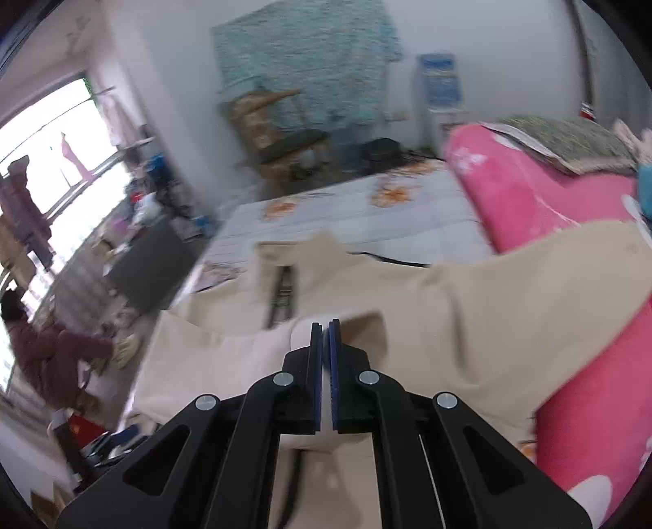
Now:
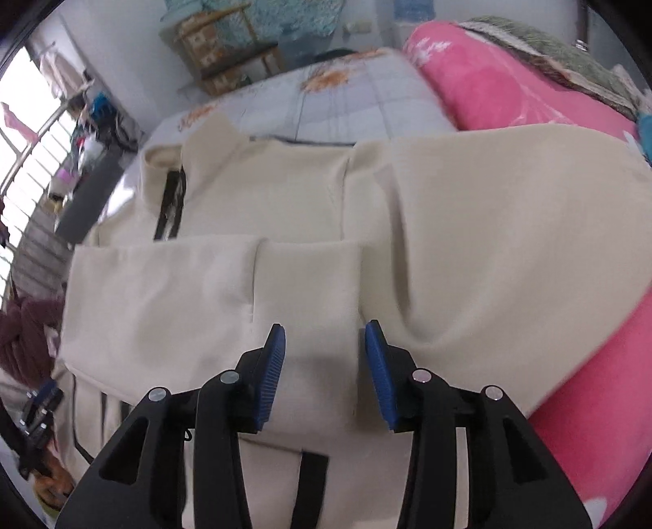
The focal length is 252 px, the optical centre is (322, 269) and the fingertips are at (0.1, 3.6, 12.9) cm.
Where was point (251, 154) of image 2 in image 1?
[351, 264]
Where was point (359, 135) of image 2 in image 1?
[426, 253]
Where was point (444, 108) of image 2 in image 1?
[482, 223]
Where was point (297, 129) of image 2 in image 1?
[381, 245]
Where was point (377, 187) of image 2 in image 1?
[444, 297]
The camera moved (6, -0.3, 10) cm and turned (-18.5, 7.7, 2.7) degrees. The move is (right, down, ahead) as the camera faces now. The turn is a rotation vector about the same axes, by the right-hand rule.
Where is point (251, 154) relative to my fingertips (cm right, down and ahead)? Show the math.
Same point in image 1: (351, 264)
Lens distortion: too large to triangulate
Depth by eye ≈ 21.4 cm
Right of the camera ≈ -6.7 cm
Down from the camera ≈ -10.9 cm
Offset = (right, down, depth) − fingertips = (-6.7, -10.9, 21.4) − (0.1, 3.6, 12.9) = (-6.8, -14.5, 8.5) cm
Between the fingers? no
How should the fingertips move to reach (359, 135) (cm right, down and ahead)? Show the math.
Same point in image 1: (426, 253)
Lens distortion: too large to triangulate
Depth by eye ≈ 21.4 cm
Right of the camera ≈ 3.5 cm
Down from the camera ≈ -12.7 cm
Offset = (right, down, depth) − fingertips = (3.5, -12.7, 21.4) − (0.1, 3.6, 12.9) = (3.4, -16.3, 8.5) cm
Between the fingers? no
